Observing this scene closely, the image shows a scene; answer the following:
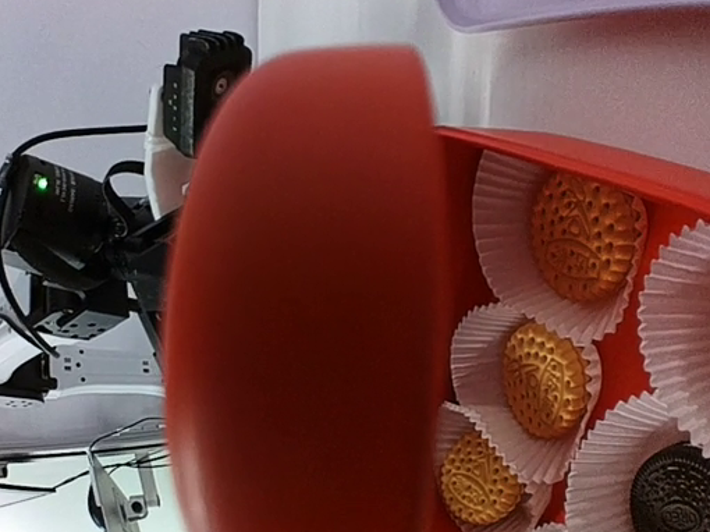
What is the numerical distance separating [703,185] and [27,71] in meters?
0.822

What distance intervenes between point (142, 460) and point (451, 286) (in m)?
0.912

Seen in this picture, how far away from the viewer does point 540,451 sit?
0.176 meters

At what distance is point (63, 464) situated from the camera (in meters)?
0.807

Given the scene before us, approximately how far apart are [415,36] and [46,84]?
0.637 metres

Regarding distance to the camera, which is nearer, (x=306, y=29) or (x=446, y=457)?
(x=446, y=457)

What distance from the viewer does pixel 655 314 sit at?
4.53 inches

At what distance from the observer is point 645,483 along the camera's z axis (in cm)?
12.7

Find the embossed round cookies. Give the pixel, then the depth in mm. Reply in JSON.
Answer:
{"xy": [546, 380], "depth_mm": 177}

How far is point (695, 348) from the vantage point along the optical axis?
10.8 cm

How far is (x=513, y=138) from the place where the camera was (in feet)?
0.467

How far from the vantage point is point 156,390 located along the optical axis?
0.575 metres

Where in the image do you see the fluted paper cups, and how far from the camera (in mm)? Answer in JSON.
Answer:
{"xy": [692, 295], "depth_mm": 108}

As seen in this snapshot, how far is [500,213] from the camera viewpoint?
185 millimetres

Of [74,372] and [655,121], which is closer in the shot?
[655,121]

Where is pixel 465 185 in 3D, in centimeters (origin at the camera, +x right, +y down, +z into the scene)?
(4.5, -3.2, 18.9)

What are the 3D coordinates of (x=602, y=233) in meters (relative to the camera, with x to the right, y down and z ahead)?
(0.083, -0.011, 0.145)

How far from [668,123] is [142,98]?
73.7 centimetres

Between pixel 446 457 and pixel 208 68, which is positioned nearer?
pixel 208 68
